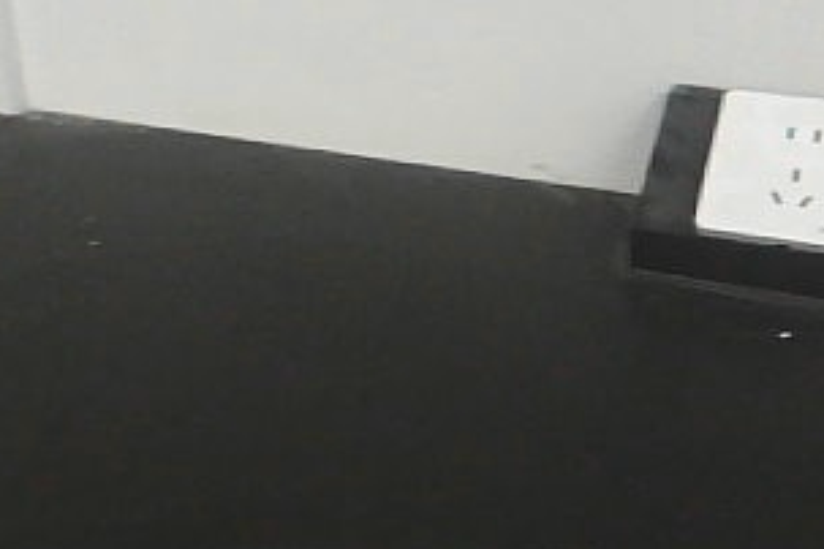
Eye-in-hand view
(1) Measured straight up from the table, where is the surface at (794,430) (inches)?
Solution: 0.0 inches.
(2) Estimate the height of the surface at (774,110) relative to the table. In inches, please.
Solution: 2.6 inches.
